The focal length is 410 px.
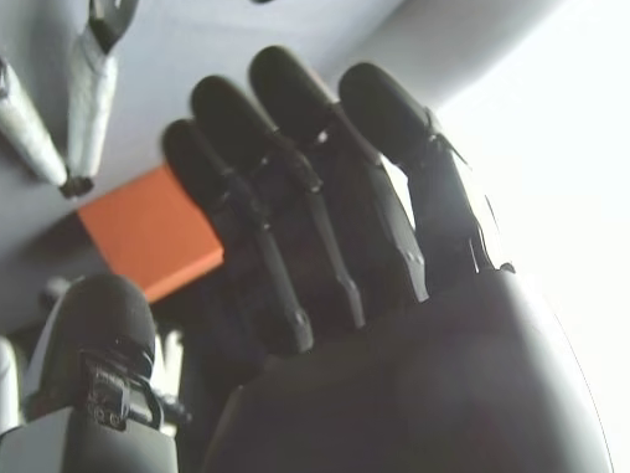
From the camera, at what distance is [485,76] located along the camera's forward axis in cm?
39.0

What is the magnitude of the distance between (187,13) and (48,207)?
8.65 inches

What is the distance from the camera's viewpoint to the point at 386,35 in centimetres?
41.5

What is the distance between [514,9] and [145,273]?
1.312 feet

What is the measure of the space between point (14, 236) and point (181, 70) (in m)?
0.226

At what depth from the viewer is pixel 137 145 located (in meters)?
0.351

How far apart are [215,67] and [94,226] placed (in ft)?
0.632

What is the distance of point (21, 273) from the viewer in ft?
1.526

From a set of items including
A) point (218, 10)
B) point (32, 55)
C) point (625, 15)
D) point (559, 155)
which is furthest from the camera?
point (559, 155)

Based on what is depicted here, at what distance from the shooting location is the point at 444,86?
408 millimetres

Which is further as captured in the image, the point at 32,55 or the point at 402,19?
the point at 402,19

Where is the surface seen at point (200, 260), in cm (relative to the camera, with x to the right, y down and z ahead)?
(-11.6, 2.4, 41.3)

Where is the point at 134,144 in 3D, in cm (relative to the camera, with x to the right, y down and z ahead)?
(-15.1, -7.6, 35.0)

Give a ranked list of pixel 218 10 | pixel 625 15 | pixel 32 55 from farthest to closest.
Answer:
1. pixel 625 15
2. pixel 218 10
3. pixel 32 55

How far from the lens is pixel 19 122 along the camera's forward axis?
196 mm

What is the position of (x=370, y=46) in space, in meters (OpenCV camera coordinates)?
(0.055, -0.188, 0.425)

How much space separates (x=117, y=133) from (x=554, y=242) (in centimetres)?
46.1

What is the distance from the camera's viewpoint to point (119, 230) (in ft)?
1.292

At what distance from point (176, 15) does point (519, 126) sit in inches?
13.13

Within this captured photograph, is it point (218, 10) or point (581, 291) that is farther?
point (581, 291)

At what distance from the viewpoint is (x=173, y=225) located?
40.9cm

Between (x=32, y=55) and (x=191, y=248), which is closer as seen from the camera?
(x=32, y=55)

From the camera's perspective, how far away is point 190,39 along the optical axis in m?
0.273
